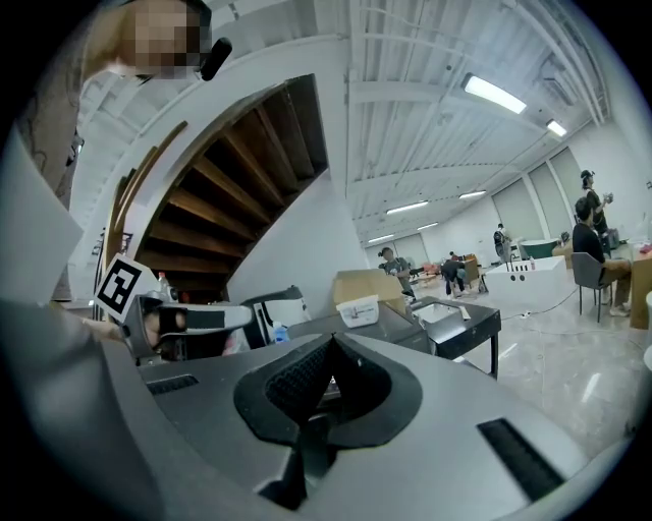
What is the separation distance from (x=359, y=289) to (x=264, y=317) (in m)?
0.846

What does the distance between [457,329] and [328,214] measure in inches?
71.15

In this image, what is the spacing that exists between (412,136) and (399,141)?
193 millimetres

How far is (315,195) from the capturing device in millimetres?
1939

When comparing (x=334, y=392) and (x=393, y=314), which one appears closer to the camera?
(x=334, y=392)

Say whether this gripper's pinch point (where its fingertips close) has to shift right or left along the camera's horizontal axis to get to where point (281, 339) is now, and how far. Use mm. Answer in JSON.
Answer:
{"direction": "left", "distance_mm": 174}

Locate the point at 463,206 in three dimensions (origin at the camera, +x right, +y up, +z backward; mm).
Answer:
(4258, 1731, -3968)

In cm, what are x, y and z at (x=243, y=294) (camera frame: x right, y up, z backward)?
(-115.7, -46.7, -181.1)

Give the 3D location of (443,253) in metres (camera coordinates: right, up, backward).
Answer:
(3.883, 0.175, -4.685)

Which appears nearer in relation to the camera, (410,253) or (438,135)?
(438,135)

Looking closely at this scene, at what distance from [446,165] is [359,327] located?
3673 mm

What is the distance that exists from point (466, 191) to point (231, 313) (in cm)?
562.8

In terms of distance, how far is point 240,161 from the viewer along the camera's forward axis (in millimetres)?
961

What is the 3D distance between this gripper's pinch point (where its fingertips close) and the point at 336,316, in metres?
0.783

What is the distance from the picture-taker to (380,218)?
168.65 inches

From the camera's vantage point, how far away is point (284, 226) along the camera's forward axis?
73.46 inches

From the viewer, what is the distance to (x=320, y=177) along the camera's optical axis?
193.7cm

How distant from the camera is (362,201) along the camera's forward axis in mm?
3478

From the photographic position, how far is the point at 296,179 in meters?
1.808

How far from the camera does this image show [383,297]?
3.643 ft

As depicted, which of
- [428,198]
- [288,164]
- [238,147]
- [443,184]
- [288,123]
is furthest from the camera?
[428,198]

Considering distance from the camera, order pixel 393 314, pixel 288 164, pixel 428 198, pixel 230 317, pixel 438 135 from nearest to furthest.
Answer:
pixel 230 317 < pixel 393 314 < pixel 288 164 < pixel 438 135 < pixel 428 198

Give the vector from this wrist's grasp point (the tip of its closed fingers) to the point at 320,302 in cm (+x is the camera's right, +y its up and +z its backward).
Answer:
(-14.3, -48.7, -173.0)

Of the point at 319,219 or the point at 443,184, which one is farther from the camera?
the point at 443,184

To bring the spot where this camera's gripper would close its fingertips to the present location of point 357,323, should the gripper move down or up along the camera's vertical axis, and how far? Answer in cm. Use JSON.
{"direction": "down", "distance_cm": 19.7}

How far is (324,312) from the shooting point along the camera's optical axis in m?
1.822

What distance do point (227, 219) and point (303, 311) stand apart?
3.860 feet
